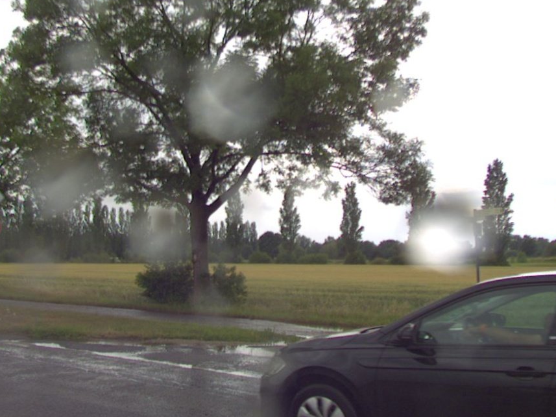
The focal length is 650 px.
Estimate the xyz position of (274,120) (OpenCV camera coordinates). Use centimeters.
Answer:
(-10, -218, 1686)

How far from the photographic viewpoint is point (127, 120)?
22.3 m

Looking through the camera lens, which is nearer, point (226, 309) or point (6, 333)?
point (6, 333)

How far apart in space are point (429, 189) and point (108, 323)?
389 inches

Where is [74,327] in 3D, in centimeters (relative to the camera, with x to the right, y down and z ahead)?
(-480, 272, 1482)

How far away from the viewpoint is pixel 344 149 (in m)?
19.9

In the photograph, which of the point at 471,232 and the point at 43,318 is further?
the point at 43,318

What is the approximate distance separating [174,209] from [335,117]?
764cm

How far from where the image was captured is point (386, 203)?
20.0 metres

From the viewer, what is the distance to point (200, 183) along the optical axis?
2095cm

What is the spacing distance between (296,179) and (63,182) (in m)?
11.0

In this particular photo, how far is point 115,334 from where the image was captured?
12.9 m

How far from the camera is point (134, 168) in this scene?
82.6ft

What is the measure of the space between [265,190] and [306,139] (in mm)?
9810

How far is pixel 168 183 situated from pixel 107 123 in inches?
116

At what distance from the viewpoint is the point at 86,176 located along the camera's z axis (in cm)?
2391

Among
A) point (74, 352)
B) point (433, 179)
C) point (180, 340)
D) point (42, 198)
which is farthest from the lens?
point (42, 198)

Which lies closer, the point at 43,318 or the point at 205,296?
the point at 43,318

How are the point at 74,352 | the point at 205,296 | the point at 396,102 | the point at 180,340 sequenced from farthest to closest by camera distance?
the point at 205,296
the point at 396,102
the point at 180,340
the point at 74,352

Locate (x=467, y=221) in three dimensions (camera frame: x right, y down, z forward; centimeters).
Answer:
(446, 32, 1589)

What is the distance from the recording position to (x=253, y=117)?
16.7m

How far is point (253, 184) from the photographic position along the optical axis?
27.2m

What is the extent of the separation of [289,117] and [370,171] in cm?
489
